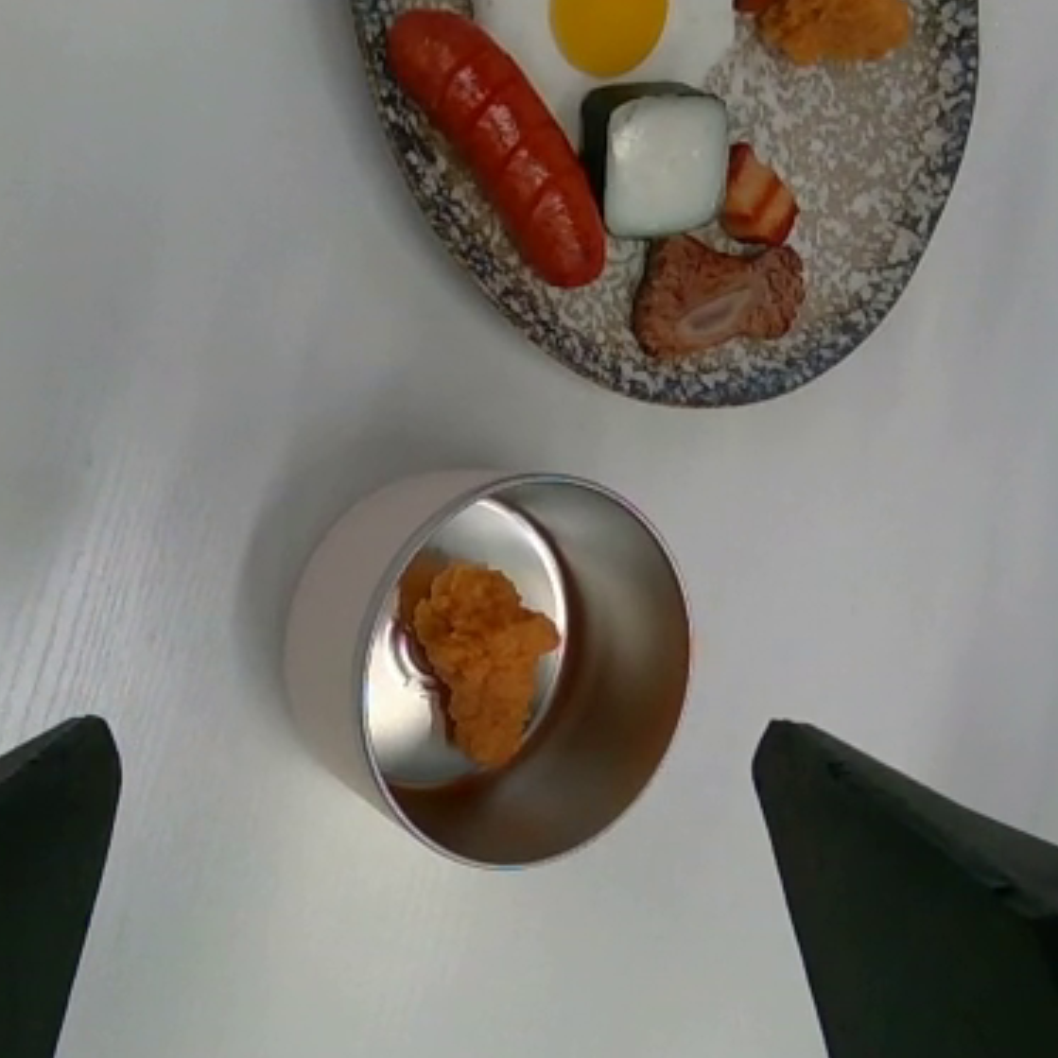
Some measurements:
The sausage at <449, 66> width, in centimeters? About 2.7 centimeters, judging by the image.
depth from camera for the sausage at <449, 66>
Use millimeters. Around 309 millimeters.
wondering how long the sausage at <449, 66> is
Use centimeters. 9.2 centimeters.
